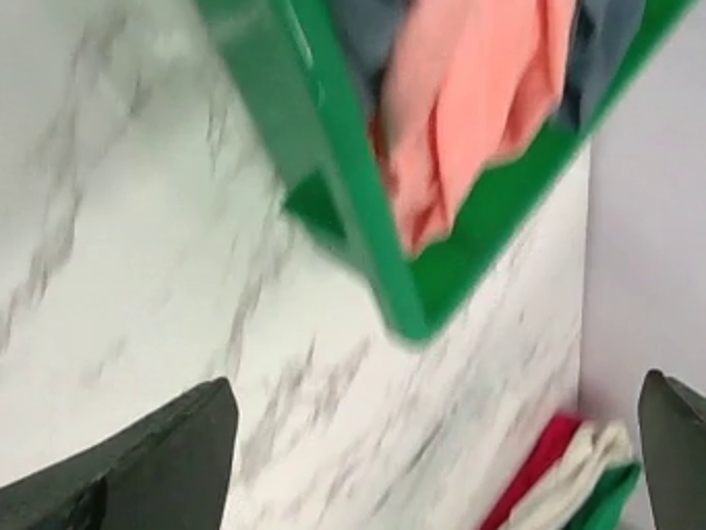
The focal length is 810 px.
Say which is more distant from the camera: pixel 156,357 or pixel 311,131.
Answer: pixel 156,357
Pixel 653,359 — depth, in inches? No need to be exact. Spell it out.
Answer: twenty-seven inches
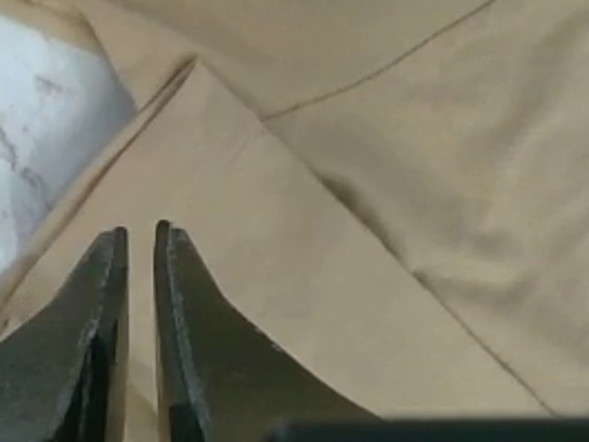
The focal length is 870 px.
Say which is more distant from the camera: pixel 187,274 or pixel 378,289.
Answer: pixel 378,289
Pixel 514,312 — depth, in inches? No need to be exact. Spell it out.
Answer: eleven inches
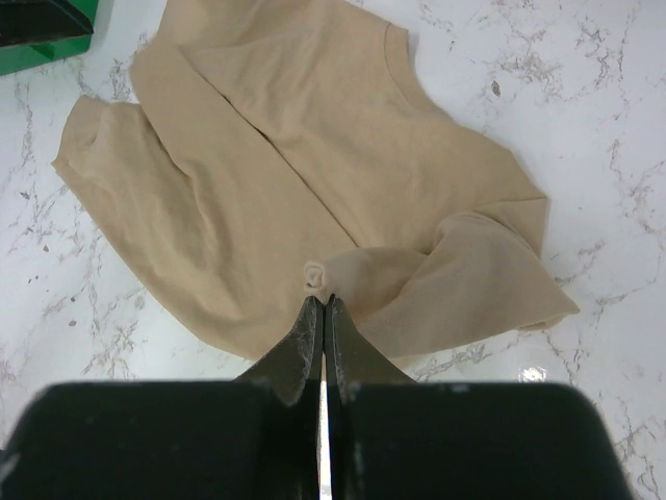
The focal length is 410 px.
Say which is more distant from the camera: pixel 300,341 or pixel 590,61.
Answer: pixel 590,61
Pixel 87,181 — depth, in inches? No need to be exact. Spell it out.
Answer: seventeen inches
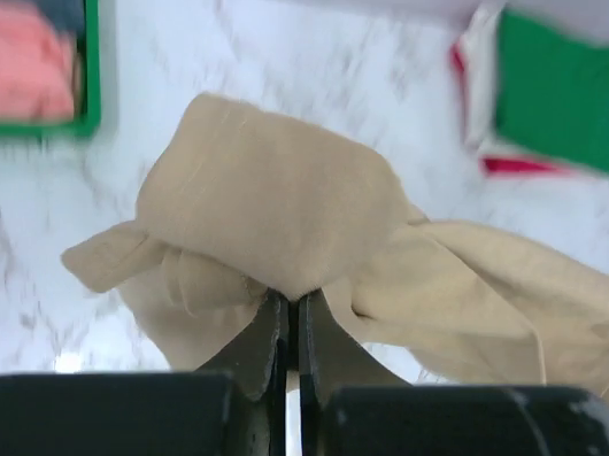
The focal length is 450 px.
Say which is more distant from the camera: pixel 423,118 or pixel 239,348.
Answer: pixel 423,118
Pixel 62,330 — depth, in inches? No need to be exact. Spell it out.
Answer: seventeen inches
